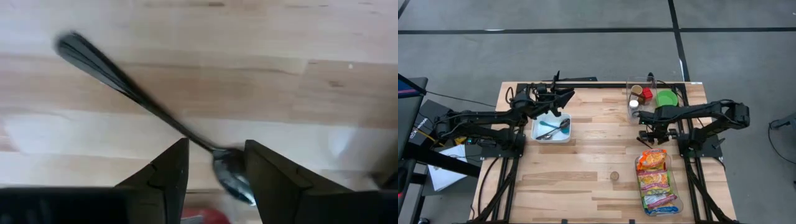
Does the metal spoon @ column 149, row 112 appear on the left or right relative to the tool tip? Left!
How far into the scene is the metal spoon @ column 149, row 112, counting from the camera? It's about 13.3 centimeters away.
